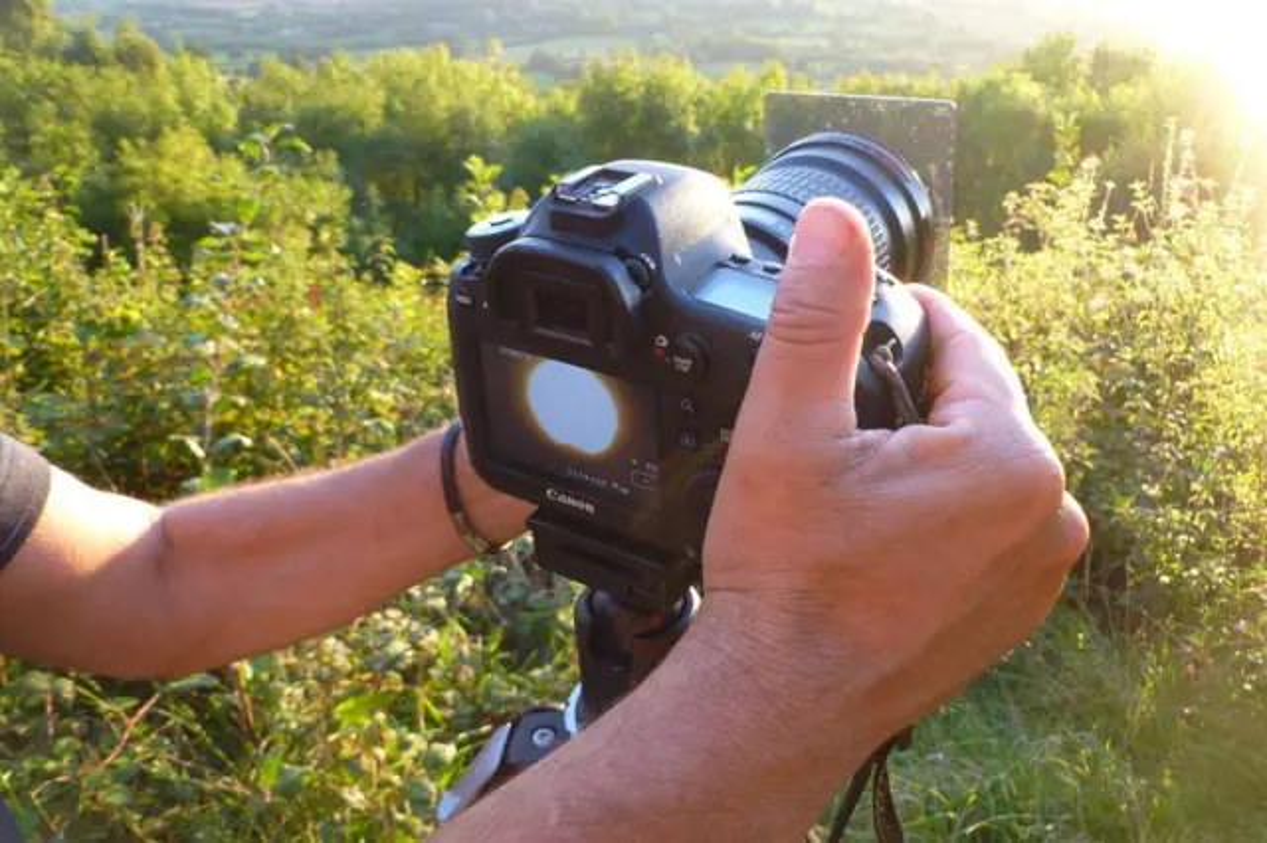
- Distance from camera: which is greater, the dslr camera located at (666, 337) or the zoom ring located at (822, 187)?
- the zoom ring
